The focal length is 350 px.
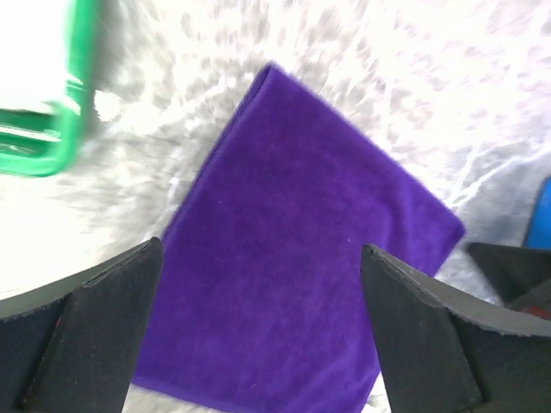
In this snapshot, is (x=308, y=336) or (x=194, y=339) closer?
(x=194, y=339)

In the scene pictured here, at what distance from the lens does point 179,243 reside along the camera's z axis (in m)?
0.279

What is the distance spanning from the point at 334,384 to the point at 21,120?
14.46 inches

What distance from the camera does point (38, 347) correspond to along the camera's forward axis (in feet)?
0.238

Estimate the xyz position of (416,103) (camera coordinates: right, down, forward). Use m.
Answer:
(0.142, -0.104, 0.349)

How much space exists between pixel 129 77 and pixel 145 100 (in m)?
0.018

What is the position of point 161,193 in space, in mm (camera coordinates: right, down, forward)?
(-89, -10, 268)

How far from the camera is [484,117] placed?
0.393 meters

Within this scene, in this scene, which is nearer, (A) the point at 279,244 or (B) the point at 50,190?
(B) the point at 50,190

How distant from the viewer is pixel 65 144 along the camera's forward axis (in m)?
0.184

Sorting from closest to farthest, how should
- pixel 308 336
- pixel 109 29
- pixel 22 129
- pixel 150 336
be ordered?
pixel 22 129 → pixel 109 29 → pixel 150 336 → pixel 308 336

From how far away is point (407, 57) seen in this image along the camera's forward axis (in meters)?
0.334

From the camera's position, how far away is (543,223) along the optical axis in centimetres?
45.3

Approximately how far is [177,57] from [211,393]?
291mm

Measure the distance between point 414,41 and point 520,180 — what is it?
0.245 metres

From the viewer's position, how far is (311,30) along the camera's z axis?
0.951 ft

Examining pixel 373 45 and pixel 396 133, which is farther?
pixel 396 133

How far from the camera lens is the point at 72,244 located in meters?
0.250

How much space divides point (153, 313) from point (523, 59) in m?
0.476

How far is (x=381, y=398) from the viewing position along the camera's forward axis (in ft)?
1.385

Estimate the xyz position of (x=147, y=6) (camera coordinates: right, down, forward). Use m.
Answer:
(-0.089, -0.139, 0.239)

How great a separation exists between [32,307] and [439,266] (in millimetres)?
410

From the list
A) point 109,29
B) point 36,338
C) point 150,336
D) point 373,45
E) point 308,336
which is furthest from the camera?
point 308,336
